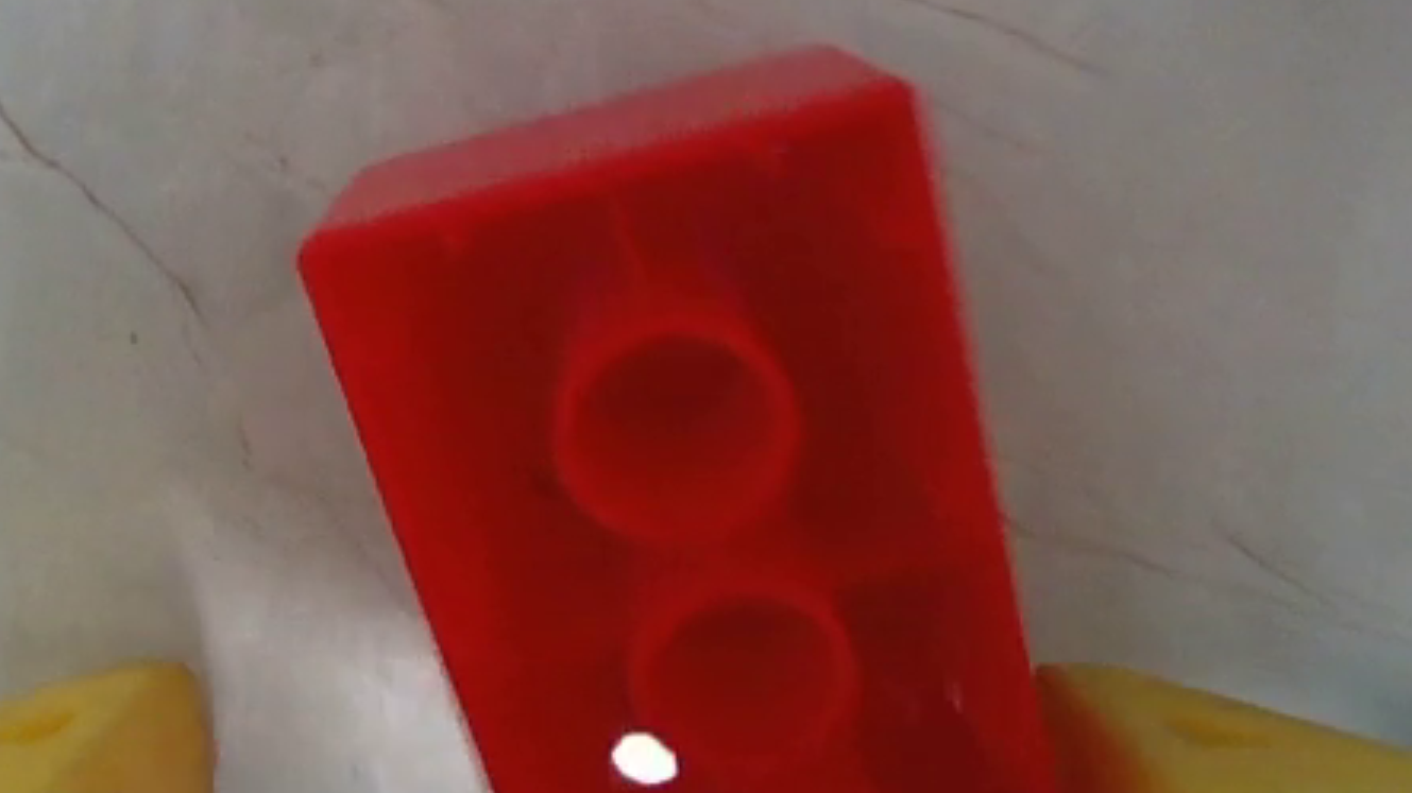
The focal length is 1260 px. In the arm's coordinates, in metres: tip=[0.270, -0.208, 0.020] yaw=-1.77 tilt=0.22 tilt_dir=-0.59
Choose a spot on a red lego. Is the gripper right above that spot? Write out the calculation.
Red lego: pixel (674, 511)
Spot straight below the gripper: (613, 732)
Gap right in the picture ≈ 0.001 m
Gap up in the picture ≈ 0.027 m
Picture right, in the arm's axes = (cos(yaw), sin(yaw)) = (cos(-1.77), sin(-1.77)) = (-0.198, -0.980)
Picture up, in the arm's axes = (-sin(yaw), cos(yaw)) = (0.980, -0.198)
Move = gap right × picture right + gap up × picture up = 0.001 × (-0.198, -0.980) + 0.027 × (0.980, -0.198) = (0.026, -0.006) m
Target = tip + move = (0.270, -0.208) + (0.026, -0.006) = (0.296, -0.214) m
Distance to move = √(0.026² + (-0.006)²) = 0.027 m
Lined up (within 0.02 m)? 0.027 ≥ 0.02, so no
